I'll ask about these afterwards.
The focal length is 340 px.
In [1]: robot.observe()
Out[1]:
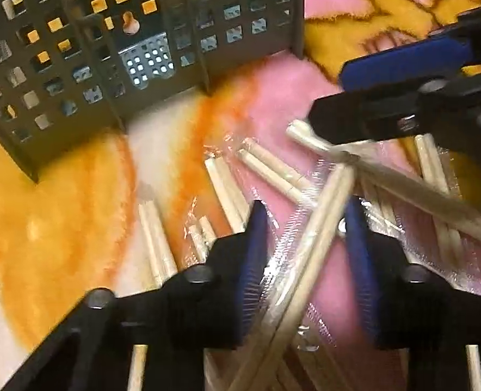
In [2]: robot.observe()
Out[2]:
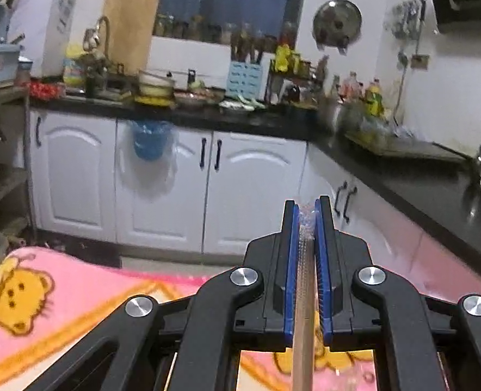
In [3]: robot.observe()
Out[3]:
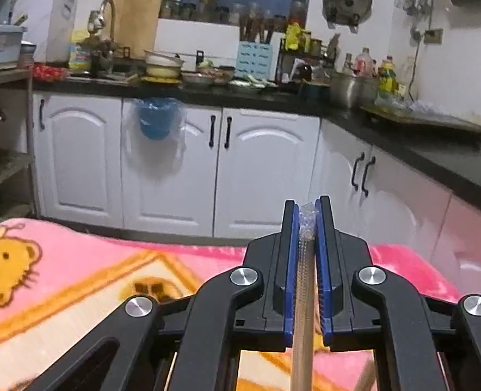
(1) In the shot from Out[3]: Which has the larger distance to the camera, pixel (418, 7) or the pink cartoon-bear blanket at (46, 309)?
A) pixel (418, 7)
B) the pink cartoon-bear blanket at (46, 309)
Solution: A
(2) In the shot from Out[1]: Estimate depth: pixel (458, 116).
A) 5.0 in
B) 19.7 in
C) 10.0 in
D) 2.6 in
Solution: D
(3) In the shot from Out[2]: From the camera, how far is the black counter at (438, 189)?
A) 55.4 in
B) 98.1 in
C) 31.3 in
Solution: C
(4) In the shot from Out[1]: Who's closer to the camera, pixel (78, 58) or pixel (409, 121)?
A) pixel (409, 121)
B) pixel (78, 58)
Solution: A
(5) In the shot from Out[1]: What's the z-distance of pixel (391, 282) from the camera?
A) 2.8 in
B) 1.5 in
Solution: A
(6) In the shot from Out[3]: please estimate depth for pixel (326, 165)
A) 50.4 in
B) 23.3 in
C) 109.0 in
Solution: A
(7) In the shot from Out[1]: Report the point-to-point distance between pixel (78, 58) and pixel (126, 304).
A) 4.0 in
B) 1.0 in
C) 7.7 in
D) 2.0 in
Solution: A
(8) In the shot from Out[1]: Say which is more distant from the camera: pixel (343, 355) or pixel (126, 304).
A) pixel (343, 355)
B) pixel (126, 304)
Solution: A
